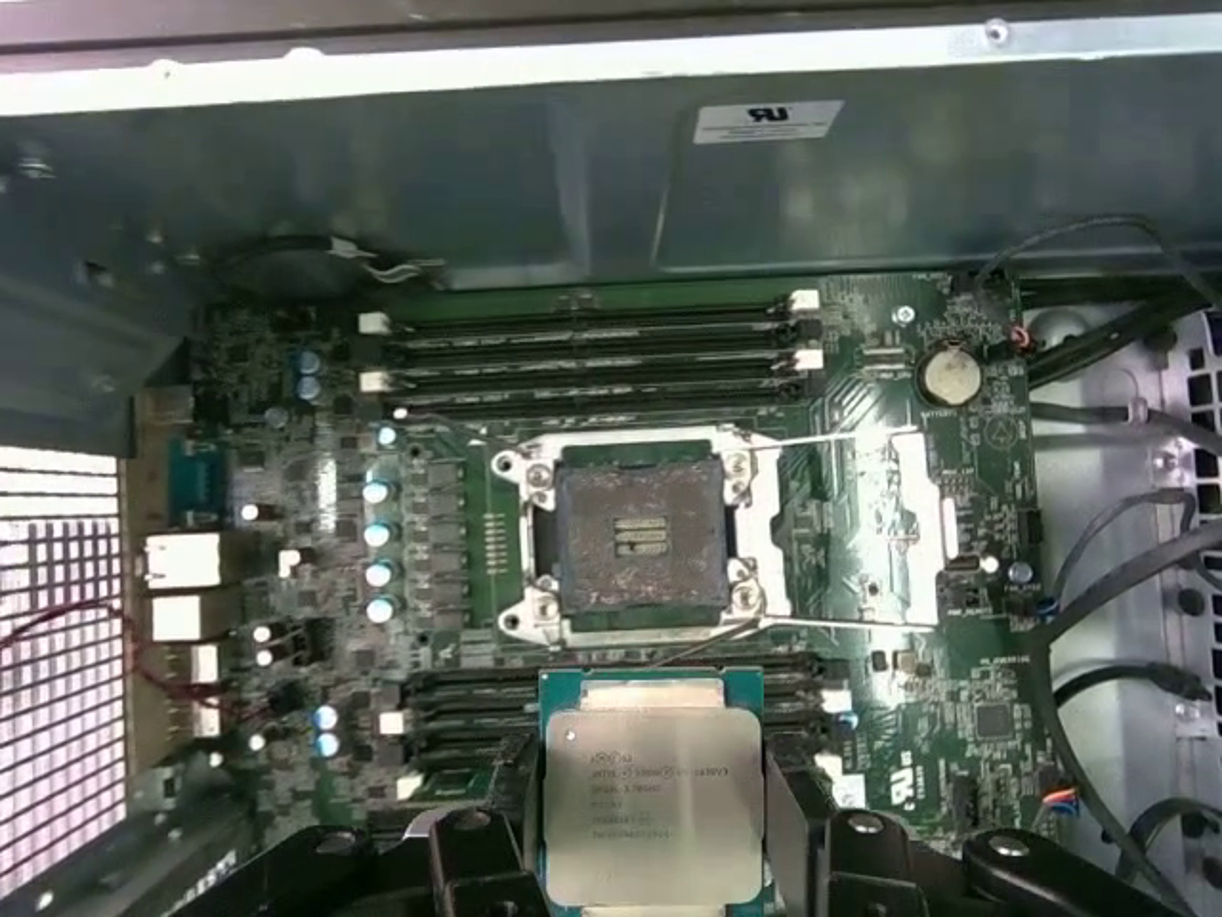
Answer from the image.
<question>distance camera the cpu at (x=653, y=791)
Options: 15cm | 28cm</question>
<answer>15cm</answer>
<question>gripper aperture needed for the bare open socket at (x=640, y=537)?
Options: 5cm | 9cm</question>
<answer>9cm</answer>
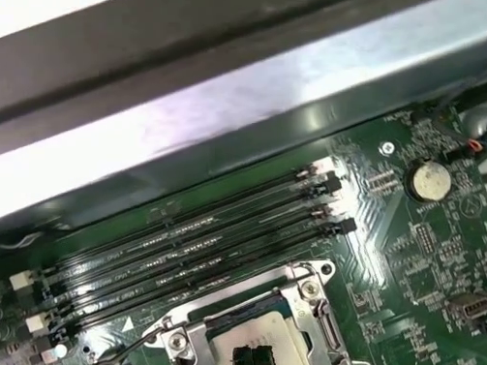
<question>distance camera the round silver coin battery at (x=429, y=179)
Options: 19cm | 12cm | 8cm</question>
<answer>19cm</answer>
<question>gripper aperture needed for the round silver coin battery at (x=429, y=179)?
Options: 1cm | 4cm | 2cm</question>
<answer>2cm</answer>
